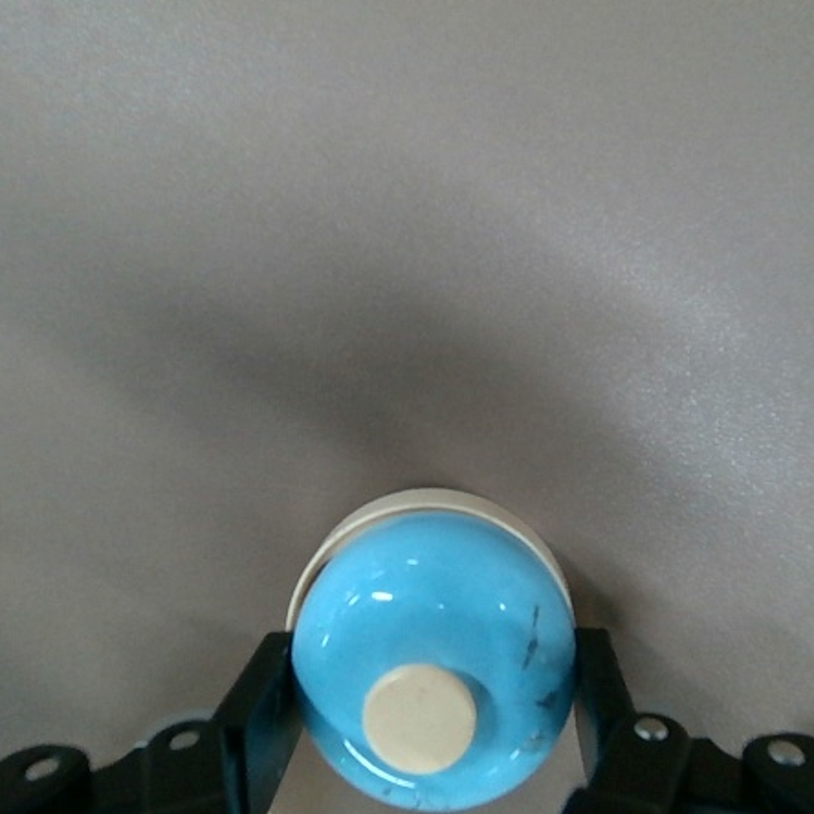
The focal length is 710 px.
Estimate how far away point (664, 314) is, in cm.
15.5
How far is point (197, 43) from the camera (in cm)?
15.8
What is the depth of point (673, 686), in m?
0.16
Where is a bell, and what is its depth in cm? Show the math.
Position in the image: (442, 631)
Edge pixels: (292, 650), (574, 650)
Apparent size = 574 - 292 = 282 px
Actual size ≈ 5.4 cm
Depth = focal length * actual size / apparent size = 710 * 5.4 / 282 = 13.6 cm
